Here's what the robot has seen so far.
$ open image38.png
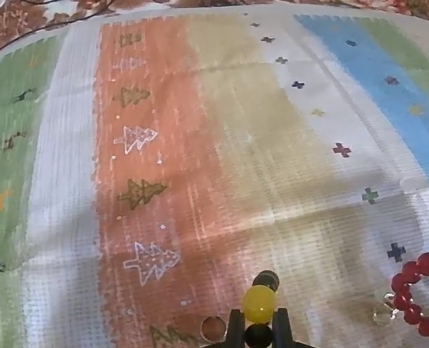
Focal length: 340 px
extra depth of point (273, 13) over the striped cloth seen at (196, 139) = 0.22 m.
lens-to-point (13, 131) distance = 0.35 m.
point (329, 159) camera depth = 0.31 m.
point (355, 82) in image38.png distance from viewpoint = 0.41 m.
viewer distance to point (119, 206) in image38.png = 0.28 m.
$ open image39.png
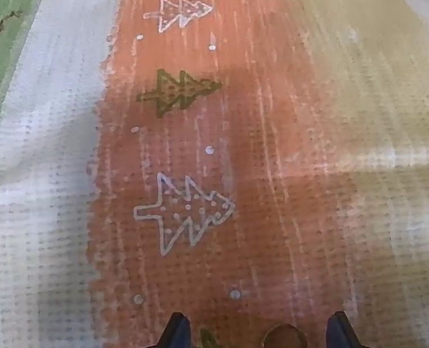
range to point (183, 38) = 0.19 m.
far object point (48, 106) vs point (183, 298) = Point (48, 106).
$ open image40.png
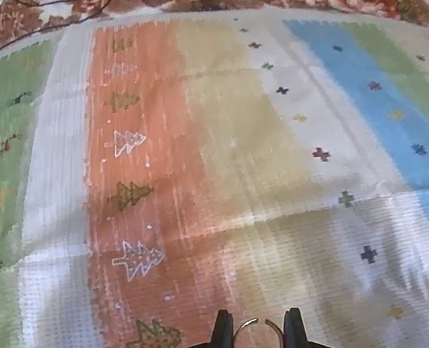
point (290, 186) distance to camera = 0.31 m.
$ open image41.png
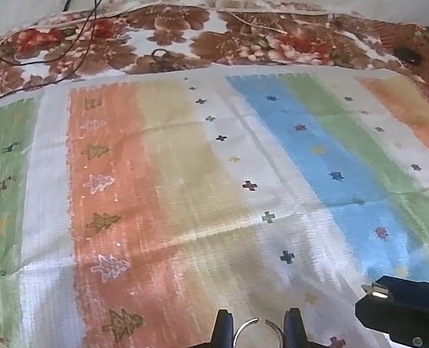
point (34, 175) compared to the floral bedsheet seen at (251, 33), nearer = Point (34, 175).
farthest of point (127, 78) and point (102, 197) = Point (127, 78).
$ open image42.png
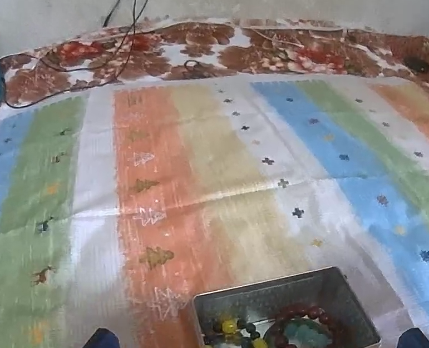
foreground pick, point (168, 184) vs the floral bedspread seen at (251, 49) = Point (168, 184).
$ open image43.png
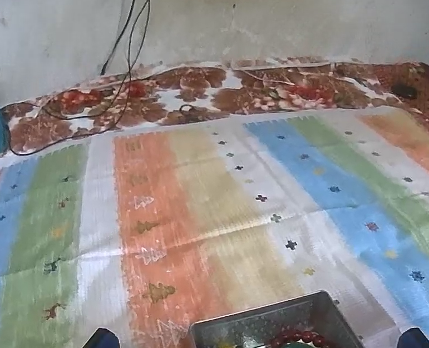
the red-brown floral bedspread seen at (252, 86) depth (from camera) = 1.03 m.
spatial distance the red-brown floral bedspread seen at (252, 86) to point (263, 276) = 0.74 m.
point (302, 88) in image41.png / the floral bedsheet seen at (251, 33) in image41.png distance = 0.26 m.
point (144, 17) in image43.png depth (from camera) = 1.01 m.
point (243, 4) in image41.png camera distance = 0.93 m.
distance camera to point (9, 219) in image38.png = 0.27 m.
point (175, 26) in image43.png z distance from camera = 1.04 m.
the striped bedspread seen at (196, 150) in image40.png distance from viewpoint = 0.34 m.
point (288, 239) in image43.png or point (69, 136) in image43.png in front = Point (288, 239) in image43.png.
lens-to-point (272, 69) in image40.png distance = 0.45 m.
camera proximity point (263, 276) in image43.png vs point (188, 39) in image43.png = Point (263, 276) in image43.png.
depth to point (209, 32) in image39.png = 0.19 m.
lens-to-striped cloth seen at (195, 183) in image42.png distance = 0.49 m.
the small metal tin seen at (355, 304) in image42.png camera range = 0.26 m.
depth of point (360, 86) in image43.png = 1.07 m.
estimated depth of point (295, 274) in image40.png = 0.26 m.
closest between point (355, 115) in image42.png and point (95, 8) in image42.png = Point (355, 115) in image42.png.
